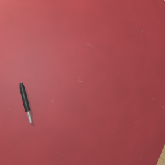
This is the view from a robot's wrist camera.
nearest to cam (the surface at x=131, y=132|the plug near x=25, y=100)	the plug near x=25, y=100
the surface at x=144, y=107 camera depth	32.8 centimetres
estimated depth of the surface at x=4, y=94	25.8 centimetres
the surface at x=117, y=58 distance to camera	30.3 centimetres
